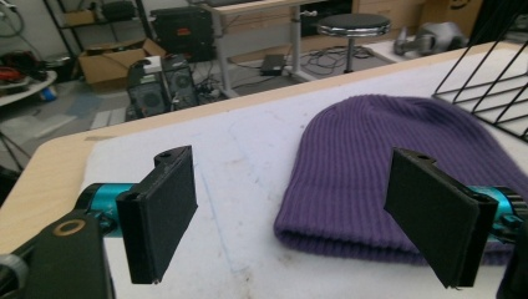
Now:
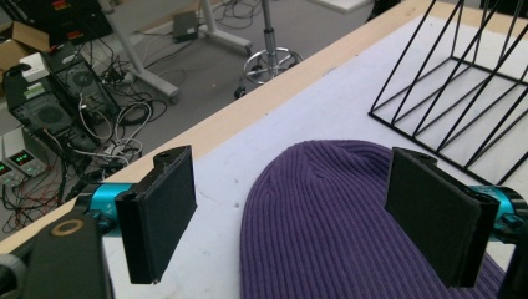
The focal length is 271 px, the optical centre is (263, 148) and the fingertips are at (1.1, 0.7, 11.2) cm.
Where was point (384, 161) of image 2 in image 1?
[440, 111]
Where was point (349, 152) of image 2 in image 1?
[409, 103]
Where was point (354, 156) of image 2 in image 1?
[413, 106]
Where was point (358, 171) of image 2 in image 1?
[414, 118]
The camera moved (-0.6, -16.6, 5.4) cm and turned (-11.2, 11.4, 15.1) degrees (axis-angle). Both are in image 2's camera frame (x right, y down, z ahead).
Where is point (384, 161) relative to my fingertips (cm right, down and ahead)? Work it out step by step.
Same point in image 1: (440, 111)
Lens distortion: small
With the camera's turn undone = (440, 111) rotated by (11.2, -11.4, -15.1) degrees = (358, 25)
Shift in y = 25 - 161 = -136 px
Pixels from centre = 25 - 148 = -123 px
Depth = (focal length × move down - pixels from centre × move ahead) / shift = (271 × (-16.6) - (-123) × 5.4) / (-136) = (-4498.6 - (-664.2)) / (-136) = -3834.4 / (-136) = 28.2 cm
Right of the camera = (x - centre x) × depth / focal length = (384 - 263) × 28.2 / 271 = 12.6 cm
Down from the camera = (y - centre y) × depth / focal length = (161 - 148) × 28.2 / 271 = 1.4 cm
From the fingertips = (right, down, depth) - fingertips = (12.6, 1.4, 28.2) - (1.1, 0.7, 11.2) = (11.5, 0.7, 17.0) cm
Between the fingers? no
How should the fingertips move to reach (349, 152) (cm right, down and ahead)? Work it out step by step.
Same point in image 1: (409, 103)
Lens distortion: small
With the camera's turn undone = (409, 103) rotated by (11.2, -11.4, -15.1) degrees = (330, 22)
Shift in y = 22 - 152 = -130 px
Pixels from centre = 22 - 148 = -126 px
Depth = (focal length × move down - pixels from centre × move ahead) / shift = (271 × (-16.6) - (-126) × 5.4) / (-130) = (-4498.6 - (-680.4)) / (-130) = -3818.2 / (-130) = 29.4 cm
Right of the camera = (x - centre x) × depth / focal length = (349 - 263) × 29.4 / 271 = 9.3 cm
Down from the camera = (y - centre y) × depth / focal length = (152 - 148) × 29.4 / 271 = 0.4 cm
From the fingertips = (right, down, depth) - fingertips = (9.3, 0.4, 29.4) - (1.1, 0.7, 11.2) = (8.2, -0.3, 18.2) cm
Between the fingers? no
